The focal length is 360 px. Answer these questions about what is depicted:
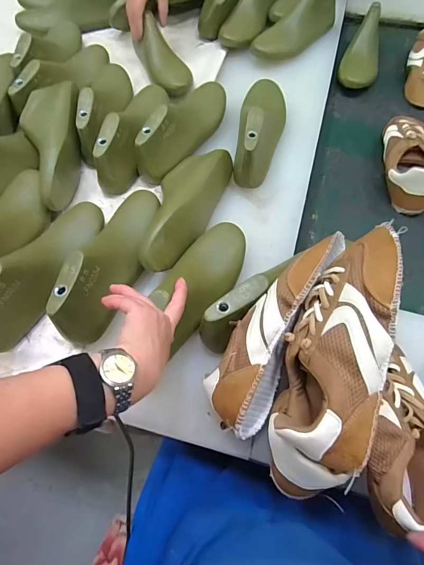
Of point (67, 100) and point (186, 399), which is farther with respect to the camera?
point (67, 100)

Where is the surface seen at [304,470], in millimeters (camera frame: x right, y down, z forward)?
(90, 184, 352)

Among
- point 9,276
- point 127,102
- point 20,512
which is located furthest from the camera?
point 20,512

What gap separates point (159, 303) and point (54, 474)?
0.953 meters

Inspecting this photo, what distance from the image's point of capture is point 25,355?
1.643 feet

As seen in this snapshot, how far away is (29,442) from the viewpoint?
0.262m

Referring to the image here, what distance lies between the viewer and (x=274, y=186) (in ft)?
2.028

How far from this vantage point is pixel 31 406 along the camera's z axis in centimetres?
26.6

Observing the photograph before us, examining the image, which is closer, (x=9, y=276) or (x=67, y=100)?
(x=9, y=276)

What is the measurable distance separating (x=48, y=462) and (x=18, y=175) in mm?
878

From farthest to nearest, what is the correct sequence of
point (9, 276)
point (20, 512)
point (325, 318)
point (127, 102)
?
1. point (20, 512)
2. point (127, 102)
3. point (9, 276)
4. point (325, 318)

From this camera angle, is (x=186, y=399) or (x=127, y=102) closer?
(x=186, y=399)

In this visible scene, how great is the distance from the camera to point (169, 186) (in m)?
0.569

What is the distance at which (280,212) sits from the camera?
1.958ft

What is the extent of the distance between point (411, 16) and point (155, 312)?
107.5 centimetres

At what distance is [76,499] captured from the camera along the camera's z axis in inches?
41.63

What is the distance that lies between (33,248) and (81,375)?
0.908 ft

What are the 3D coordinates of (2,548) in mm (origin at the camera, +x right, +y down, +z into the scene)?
(-577, 735, 998)

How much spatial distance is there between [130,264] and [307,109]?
0.483 meters

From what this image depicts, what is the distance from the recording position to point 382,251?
35.2 centimetres

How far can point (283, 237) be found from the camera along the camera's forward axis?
1.879 feet

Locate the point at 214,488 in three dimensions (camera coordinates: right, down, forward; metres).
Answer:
(0.004, 0.266, 0.468)

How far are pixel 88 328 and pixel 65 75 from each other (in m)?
0.517
